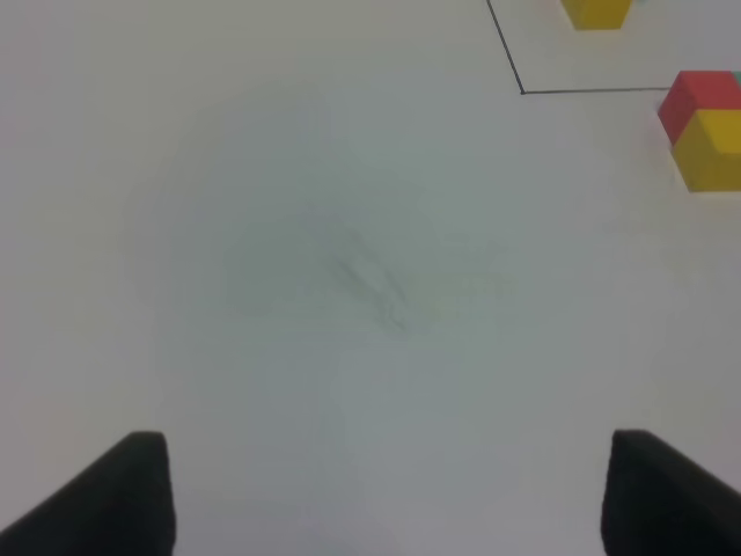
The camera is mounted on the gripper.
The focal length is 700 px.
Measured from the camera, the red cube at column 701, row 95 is 0.435 meters away.
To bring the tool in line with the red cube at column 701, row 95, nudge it right.
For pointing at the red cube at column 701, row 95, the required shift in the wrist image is up.
